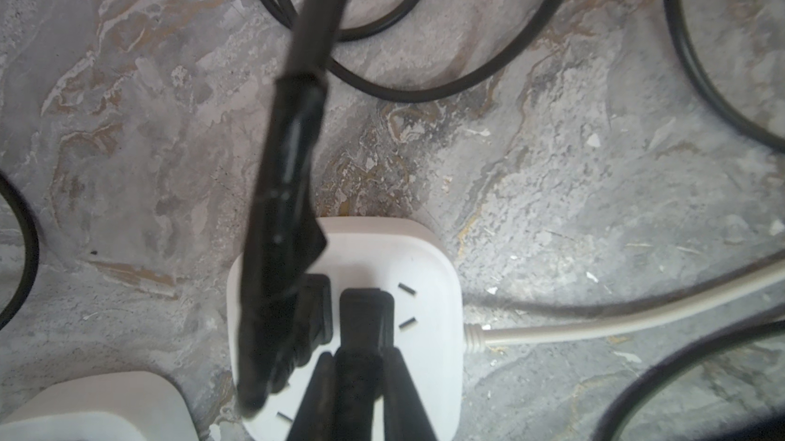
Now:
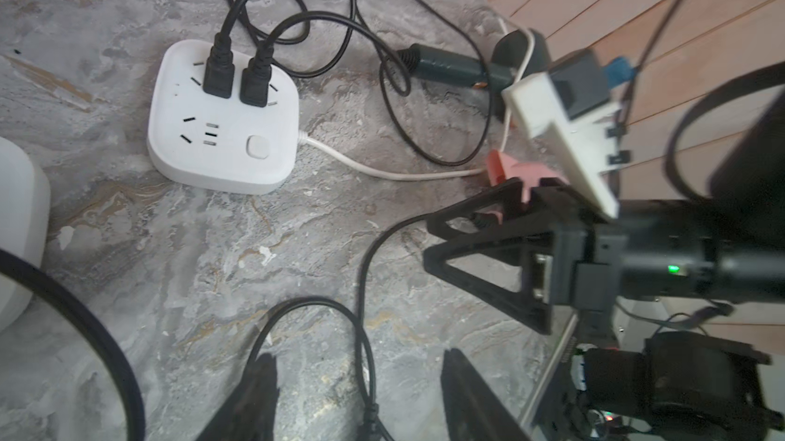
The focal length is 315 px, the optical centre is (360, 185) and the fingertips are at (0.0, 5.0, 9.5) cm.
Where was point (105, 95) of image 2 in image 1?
[182, 269]
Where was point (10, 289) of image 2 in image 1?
out of view
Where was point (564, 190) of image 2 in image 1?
out of view
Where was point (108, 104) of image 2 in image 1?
[190, 281]
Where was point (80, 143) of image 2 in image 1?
[186, 338]
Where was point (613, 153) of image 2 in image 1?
out of view
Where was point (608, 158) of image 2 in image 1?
out of view
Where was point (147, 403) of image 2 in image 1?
out of view
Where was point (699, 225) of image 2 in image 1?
out of view
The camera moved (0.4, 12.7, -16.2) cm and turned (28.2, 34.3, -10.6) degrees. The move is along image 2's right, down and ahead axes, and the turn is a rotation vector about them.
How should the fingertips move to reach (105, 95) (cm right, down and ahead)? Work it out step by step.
Match in image 1: (182, 269)
Lens distortion: small
Without the rotation = (182, 269) rotated by (-28.2, -34.3, 10.6) degrees = (-724, 649)
Disparity in x = -724 − 105 = -829 px
Pixels from centre = -724 − 360 = -1084 px
Depth = (focal length × move right − pixels from centre × move ahead) / disparity = (315 × 0.4 − (-1084) × (-16.2)) / (-829) = (126 − 17560.8) / (-829) = -17434.8 / (-829) = 21.0 cm
Right of the camera ≈ -16.9 cm
Down from the camera ≈ -5.7 cm
Offset = (right, down, depth) − fingertips = (-16.9, -5.7, 21.0) − (0.0, 5.0, 9.5) = (-16.9, -10.7, 11.5) cm
Between the fingers? no
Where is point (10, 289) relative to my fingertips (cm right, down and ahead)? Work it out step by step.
Match in image 1: out of view, so can't triangulate
Estimated depth ≈ 14.7 cm
Right of the camera ≈ -16.4 cm
Down from the camera ≈ 4.5 cm
Offset = (right, down, depth) − fingertips = (-16.4, 4.5, 14.7) − (0.0, 5.0, 9.5) = (-16.4, -0.5, 5.2) cm
Between the fingers? no
